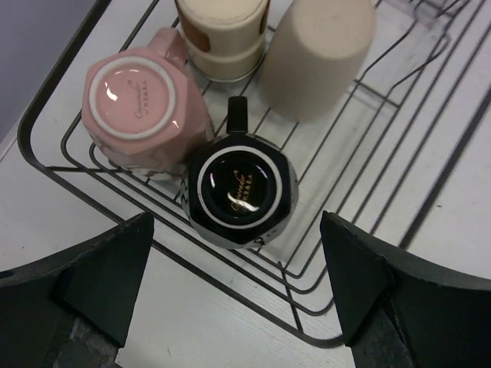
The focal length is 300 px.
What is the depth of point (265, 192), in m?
0.162
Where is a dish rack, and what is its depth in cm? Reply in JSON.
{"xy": [280, 280], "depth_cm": 29.3}
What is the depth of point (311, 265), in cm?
29.4
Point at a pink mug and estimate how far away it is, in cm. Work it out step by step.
Location: (146, 116)
Edges: (94, 141), (197, 88)
Size in the image = sqrt((197 - 94)^2 + (141 - 88)^2) = 116 px
Physical size ≈ 6.7 cm
Depth = focal length * physical size / size in the image = 300 * 6.7 / 116 = 17.3 cm
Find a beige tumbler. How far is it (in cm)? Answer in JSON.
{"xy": [323, 37], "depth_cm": 17.8}
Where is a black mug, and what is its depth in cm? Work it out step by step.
Location: (239, 185)
Edges: (207, 240), (270, 142)
Size in the image = sqrt((270 - 207)^2 + (240 - 142)^2) = 117 px
Physical size ≈ 6.8 cm
Depth = focal length * physical size / size in the image = 300 * 6.8 / 117 = 17.4 cm
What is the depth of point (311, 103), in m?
0.235
